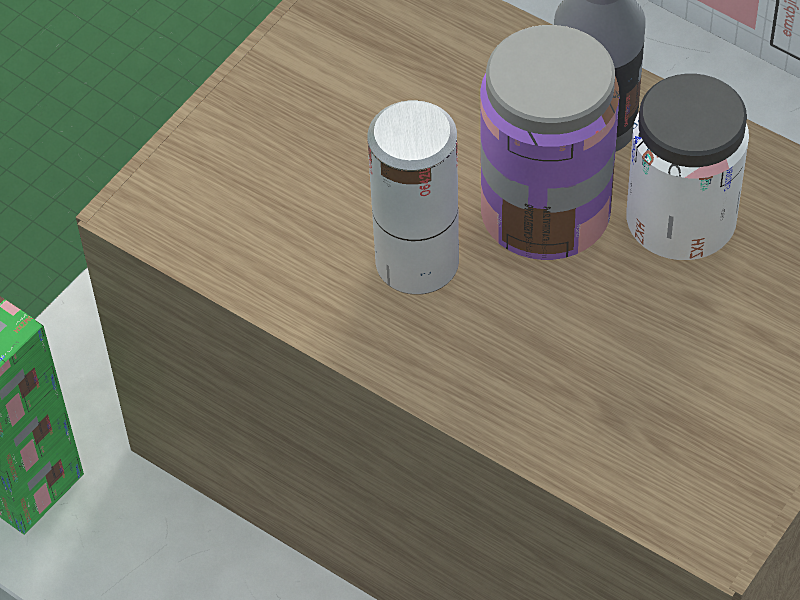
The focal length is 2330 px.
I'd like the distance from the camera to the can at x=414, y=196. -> 1.38 m
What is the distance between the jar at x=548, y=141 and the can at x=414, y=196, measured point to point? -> 0.09 m
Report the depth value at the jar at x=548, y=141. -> 1.38 m
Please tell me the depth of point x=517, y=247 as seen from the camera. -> 1.47 m
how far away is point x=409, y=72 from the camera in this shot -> 1.58 m
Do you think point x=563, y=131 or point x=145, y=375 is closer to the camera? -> Point x=563, y=131
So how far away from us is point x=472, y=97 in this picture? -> 1.56 m
